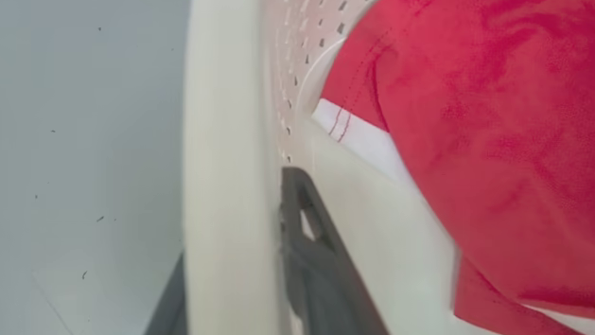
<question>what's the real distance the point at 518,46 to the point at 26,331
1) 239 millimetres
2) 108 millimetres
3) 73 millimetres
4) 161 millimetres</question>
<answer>1) 239 millimetres</answer>
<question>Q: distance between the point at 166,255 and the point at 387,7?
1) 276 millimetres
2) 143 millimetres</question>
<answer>2) 143 millimetres</answer>
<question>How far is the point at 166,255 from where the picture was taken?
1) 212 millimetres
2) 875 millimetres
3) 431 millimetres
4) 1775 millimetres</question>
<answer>1) 212 millimetres</answer>
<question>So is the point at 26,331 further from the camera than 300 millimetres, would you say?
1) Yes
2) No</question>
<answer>2) No</answer>
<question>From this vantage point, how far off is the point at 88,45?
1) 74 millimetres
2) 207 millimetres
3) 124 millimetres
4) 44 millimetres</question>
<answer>2) 207 millimetres</answer>
